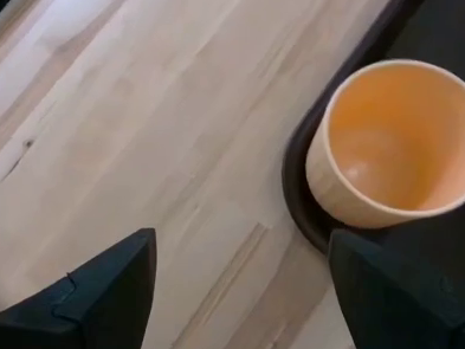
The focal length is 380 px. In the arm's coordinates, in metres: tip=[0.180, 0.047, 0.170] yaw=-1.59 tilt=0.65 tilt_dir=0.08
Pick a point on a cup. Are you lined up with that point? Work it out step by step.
Cup: pixel (406, 144)
Going straight down, the gripper lands at: (247, 281)
Error right in the picture ≈ 0.112 m
Error up in the picture ≈ 0.090 m
Picture right, in the arm's axes = (cos(yaw), sin(yaw)) = (cos(-1.59), sin(-1.59)) = (-0.019, -1.000)
Picture up, in the arm's axes = (-sin(yaw), cos(yaw)) = (1.000, -0.019)
Move = error right · picture right + error up · picture up = 0.112 · (-0.019, -1.000) + 0.090 · (1.000, -0.019) = (0.088, -0.114) m
Goal = tip + move = (0.180, 0.047) + (0.088, -0.114) = (0.268, -0.067) m
Length of the move = √(0.088² + (-0.114)²) = 0.144 m
Lined up (within 0.02 m)? 0.144 ≥ 0.02, so no
